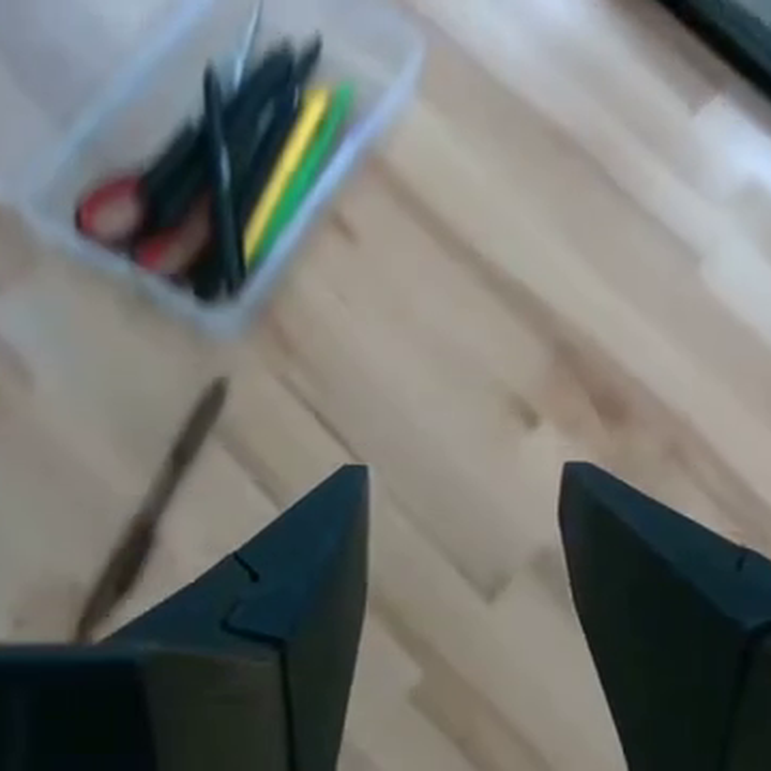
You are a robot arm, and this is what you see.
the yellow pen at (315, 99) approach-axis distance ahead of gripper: 34 centimeters
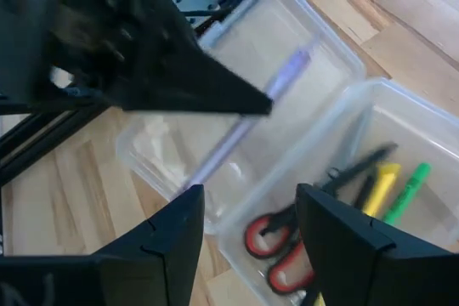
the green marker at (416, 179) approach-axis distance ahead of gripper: 12 centimeters
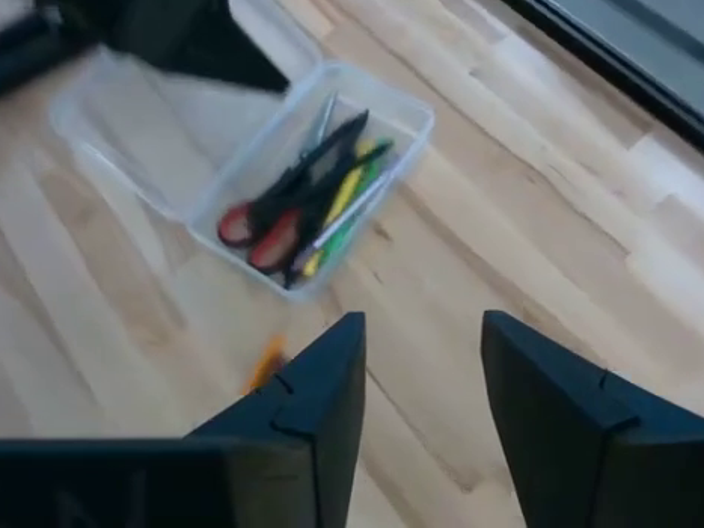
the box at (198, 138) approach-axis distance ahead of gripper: 39 centimeters
